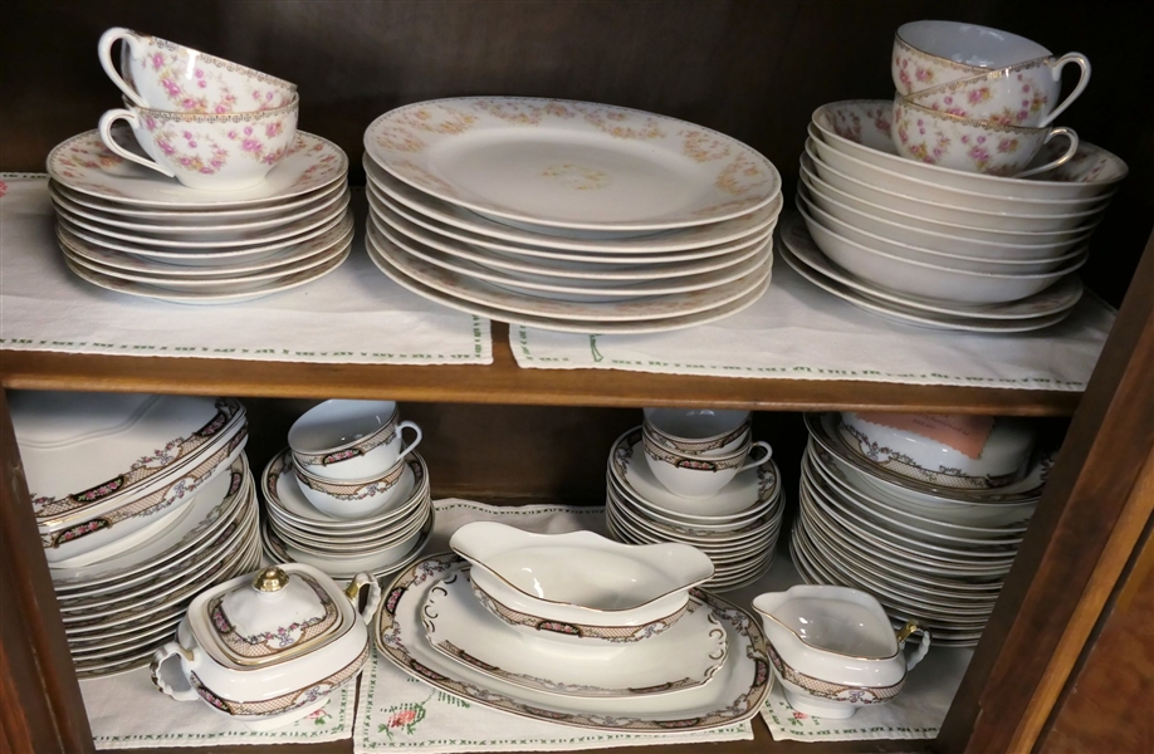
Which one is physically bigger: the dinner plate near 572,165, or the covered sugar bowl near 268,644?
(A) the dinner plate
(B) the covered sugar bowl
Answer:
(A) the dinner plate
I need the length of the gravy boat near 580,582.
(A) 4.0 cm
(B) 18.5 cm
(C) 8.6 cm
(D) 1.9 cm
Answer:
(B) 18.5 cm
